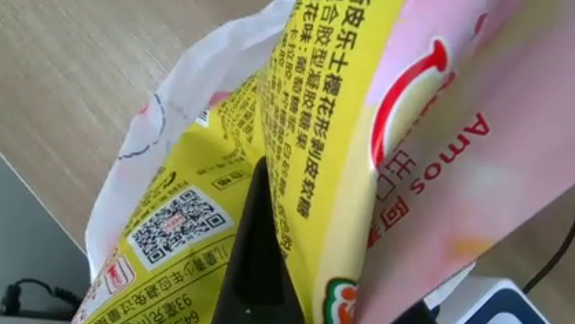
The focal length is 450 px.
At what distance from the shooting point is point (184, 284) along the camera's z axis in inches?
3.83

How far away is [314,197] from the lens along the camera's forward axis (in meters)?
0.07

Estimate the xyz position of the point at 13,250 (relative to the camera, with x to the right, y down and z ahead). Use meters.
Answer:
(-0.577, 0.185, 0.891)

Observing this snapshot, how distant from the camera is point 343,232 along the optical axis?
63 millimetres

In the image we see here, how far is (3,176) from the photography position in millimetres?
925

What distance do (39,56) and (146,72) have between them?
0.08 metres

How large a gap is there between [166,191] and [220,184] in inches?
0.60

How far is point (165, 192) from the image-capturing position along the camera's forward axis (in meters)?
0.12

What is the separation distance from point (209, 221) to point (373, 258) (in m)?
0.05

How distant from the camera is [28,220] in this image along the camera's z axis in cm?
90.9

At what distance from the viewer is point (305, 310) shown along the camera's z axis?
2.75 inches

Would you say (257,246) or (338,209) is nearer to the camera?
(338,209)

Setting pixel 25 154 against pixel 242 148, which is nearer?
pixel 242 148

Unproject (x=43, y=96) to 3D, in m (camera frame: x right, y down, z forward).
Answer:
(-0.191, -0.051, 0.341)

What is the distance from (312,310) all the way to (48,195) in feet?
1.04

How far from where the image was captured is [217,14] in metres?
0.38

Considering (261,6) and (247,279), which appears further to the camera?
(261,6)

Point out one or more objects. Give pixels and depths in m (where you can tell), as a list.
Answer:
- snack packet (231,221)
- shopping bag (185,77): 0.303 m
